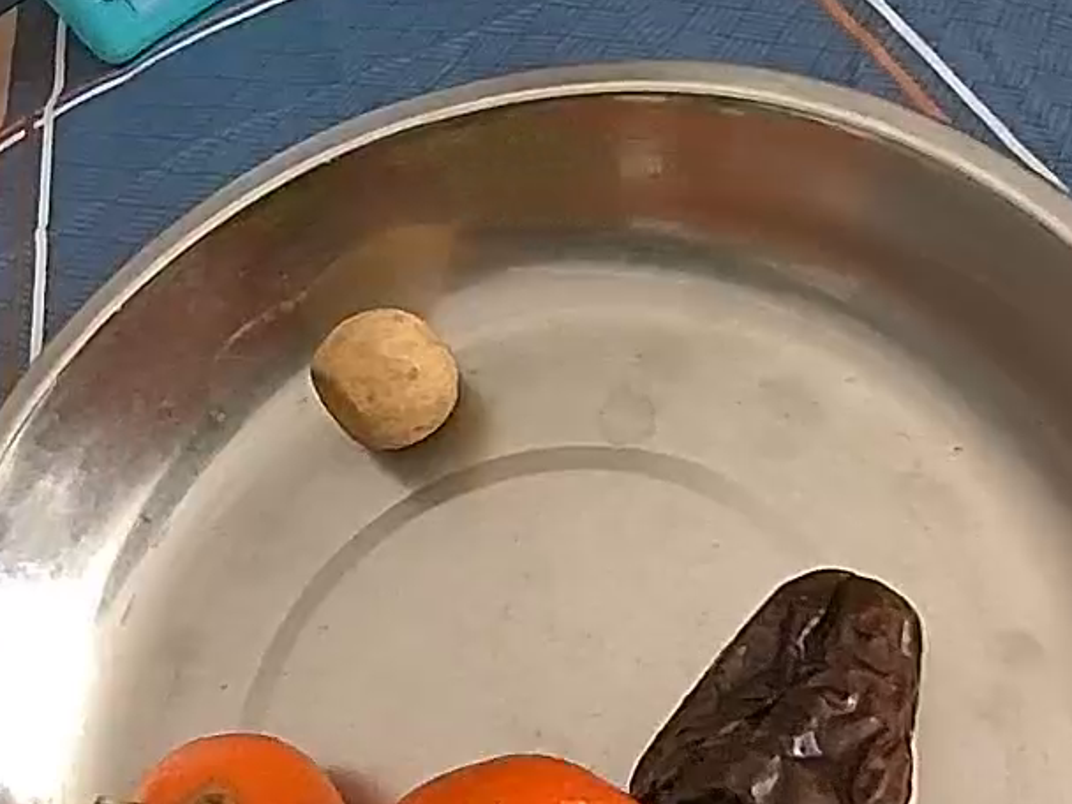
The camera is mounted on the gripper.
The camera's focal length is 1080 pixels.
**Question:** the depth at the steel bowl?
1. 179 mm
2. 660 mm
3. 1270 mm
4. 343 mm
**Answer:** 1. 179 mm

**Question:** What would you say the width of the small brown fruit @ (385, 378) is, in millimeters?
**Answer:** 23 mm

**Question:** Please give distance of the steel bowl @ (757, 328) from the small brown fruit @ (385, 378).
1. 115 mm
2. 64 mm
**Answer:** 2. 64 mm

